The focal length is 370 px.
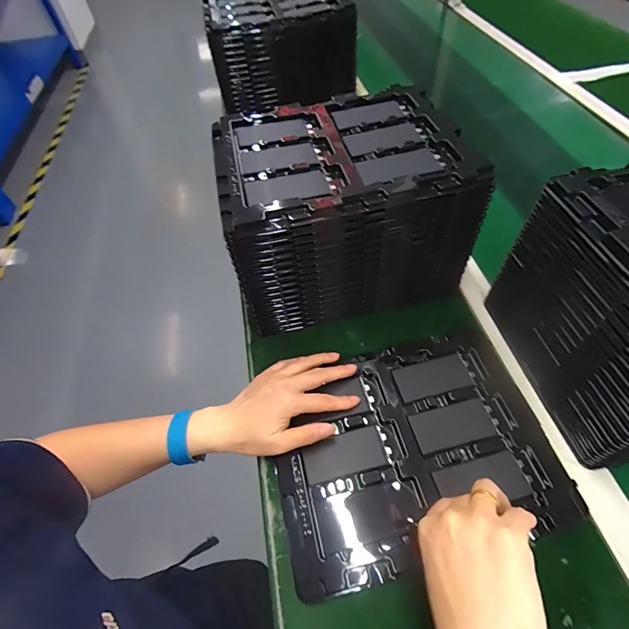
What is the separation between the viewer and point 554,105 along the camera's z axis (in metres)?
0.773

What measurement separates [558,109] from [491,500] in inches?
33.54

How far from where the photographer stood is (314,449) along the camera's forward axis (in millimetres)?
393

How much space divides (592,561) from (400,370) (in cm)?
23.5

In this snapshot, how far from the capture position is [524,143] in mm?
819

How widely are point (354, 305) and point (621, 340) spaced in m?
0.265

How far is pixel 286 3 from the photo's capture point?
2.349 ft

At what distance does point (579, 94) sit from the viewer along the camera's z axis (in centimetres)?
80.0

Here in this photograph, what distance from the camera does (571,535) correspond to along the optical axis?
332 millimetres

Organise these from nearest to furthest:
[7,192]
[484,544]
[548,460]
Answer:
[484,544]
[548,460]
[7,192]

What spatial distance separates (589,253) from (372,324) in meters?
0.238

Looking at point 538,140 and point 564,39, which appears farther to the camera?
point 564,39

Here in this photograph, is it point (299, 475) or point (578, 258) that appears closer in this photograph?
point (578, 258)

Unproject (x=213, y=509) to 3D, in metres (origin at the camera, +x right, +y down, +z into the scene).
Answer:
(-0.169, 0.327, 0.622)

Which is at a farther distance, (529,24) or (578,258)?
(529,24)

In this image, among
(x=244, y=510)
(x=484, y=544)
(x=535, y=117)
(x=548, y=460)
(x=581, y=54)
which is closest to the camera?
(x=484, y=544)

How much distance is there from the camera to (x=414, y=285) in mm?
463

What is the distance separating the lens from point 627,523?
0.337 m

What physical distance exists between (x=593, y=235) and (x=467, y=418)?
0.210 m

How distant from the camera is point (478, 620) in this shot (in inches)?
8.00

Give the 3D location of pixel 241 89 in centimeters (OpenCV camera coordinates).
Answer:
(-14.6, -45.2, 74.4)

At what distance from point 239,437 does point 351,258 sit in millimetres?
222

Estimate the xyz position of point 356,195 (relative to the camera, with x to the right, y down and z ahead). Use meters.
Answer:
(0.041, -0.117, 0.363)
